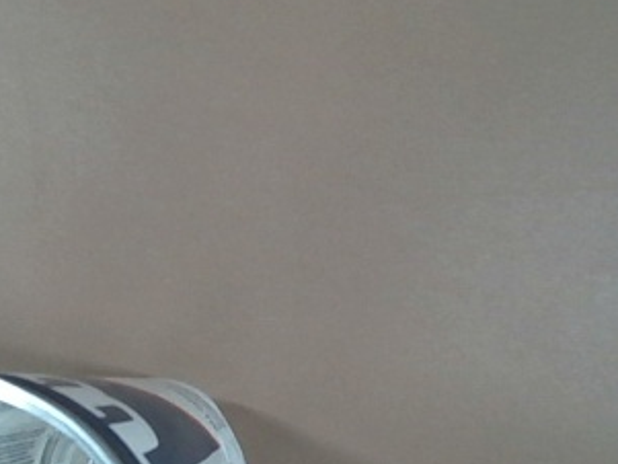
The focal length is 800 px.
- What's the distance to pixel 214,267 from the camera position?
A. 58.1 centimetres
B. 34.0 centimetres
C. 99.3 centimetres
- B
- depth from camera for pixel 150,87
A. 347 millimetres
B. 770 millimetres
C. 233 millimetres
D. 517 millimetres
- A
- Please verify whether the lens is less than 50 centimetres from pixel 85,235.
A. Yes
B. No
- A
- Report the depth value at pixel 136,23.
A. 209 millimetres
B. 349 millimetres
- B
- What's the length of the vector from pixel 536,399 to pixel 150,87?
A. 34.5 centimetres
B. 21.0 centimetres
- B
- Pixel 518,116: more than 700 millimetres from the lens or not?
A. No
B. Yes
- A
